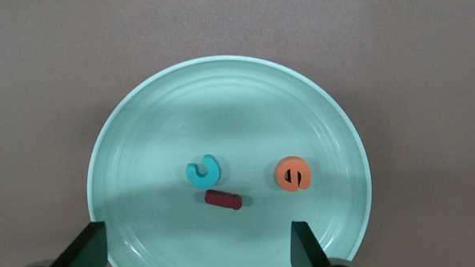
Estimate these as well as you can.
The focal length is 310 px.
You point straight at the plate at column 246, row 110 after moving 3.0 cm to the right and 5.6 cm up.
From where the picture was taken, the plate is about 23.0 cm away.
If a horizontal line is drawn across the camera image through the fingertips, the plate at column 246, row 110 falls above it.
